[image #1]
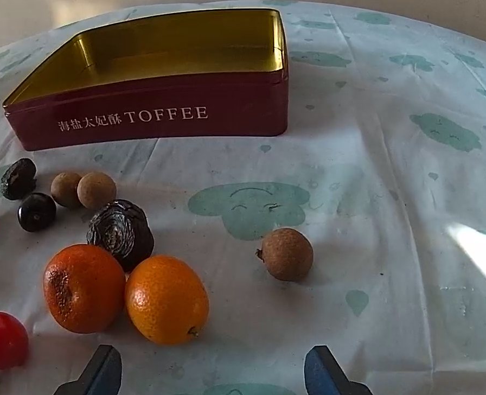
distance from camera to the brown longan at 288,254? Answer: Around 148 mm.
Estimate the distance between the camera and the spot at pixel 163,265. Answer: Around 133 mm.
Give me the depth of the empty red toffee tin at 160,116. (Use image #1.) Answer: Around 229 mm.
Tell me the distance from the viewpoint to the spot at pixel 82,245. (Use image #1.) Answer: Around 139 mm.
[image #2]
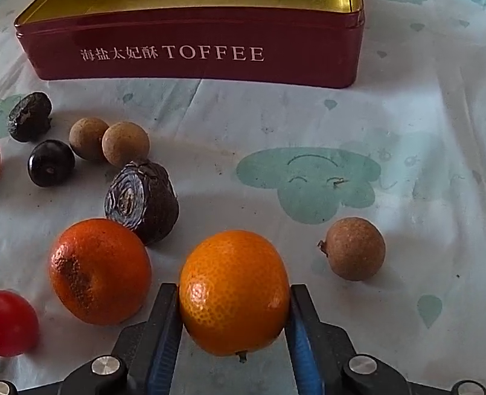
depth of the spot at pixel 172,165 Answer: Around 189 mm.
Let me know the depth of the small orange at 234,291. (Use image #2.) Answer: Around 101 mm.
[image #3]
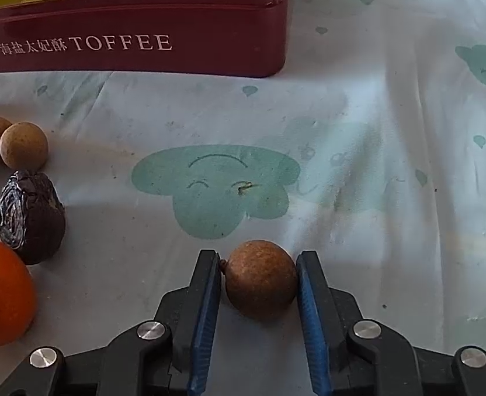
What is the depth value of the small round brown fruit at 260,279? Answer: Around 109 mm.
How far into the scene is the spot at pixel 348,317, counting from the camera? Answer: Around 87 mm.
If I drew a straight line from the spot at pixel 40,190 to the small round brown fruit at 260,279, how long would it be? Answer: Around 87 mm.
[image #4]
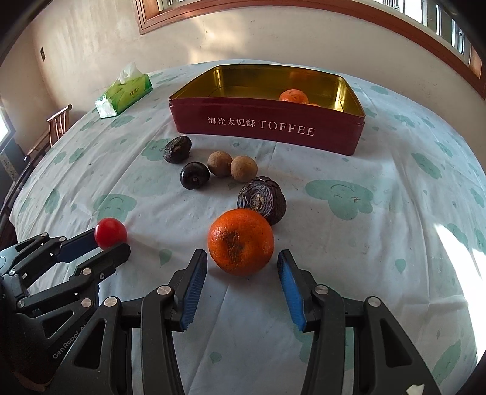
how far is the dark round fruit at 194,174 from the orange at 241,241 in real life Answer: Around 83 mm.
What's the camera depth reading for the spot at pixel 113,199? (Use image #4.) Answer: Around 175 mm.
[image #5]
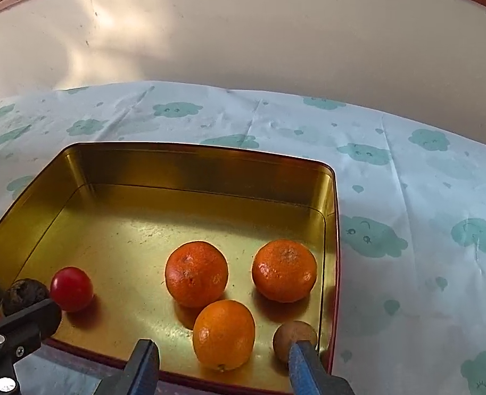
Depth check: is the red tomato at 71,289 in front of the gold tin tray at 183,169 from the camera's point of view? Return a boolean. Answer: True
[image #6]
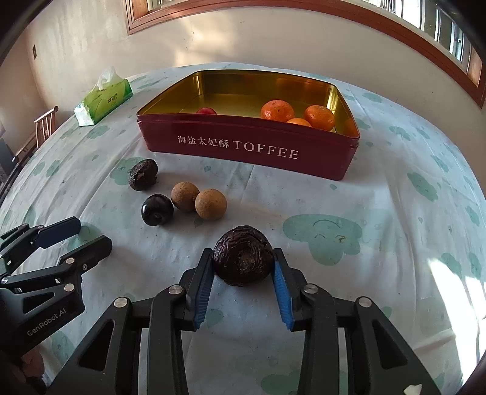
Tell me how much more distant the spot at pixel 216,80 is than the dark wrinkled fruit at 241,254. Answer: Around 169 mm.
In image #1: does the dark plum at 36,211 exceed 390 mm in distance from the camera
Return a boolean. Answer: False
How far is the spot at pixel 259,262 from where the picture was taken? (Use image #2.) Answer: Around 107 mm.
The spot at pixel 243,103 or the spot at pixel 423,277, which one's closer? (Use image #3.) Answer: The spot at pixel 423,277.
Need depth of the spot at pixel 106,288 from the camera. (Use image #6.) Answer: Around 111 mm.
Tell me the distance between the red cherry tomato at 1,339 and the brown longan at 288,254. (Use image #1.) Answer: Around 144 mm.
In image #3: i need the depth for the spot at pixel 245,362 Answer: Around 115 mm.
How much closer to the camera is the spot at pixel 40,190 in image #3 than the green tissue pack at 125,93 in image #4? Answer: 189 mm.
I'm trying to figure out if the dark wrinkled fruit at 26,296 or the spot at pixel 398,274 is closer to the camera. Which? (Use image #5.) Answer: The dark wrinkled fruit at 26,296.
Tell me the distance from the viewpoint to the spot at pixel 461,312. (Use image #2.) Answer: Around 133 mm.
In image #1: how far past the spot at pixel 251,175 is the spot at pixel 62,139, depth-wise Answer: Around 33 mm.
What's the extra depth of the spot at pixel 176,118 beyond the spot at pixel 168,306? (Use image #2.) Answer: Around 103 mm.
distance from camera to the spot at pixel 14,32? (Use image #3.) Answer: Around 164 mm.
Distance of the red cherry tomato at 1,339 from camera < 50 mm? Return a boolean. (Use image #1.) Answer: False
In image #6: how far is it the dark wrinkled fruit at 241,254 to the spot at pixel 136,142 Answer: Around 220 mm.
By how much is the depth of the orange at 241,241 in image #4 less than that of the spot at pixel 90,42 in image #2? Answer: 105 mm.
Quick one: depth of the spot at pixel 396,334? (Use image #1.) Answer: Around 135 mm.
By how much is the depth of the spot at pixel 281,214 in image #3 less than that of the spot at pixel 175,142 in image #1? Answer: 99 mm.
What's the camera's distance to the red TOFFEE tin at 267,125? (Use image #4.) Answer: Around 188 mm.
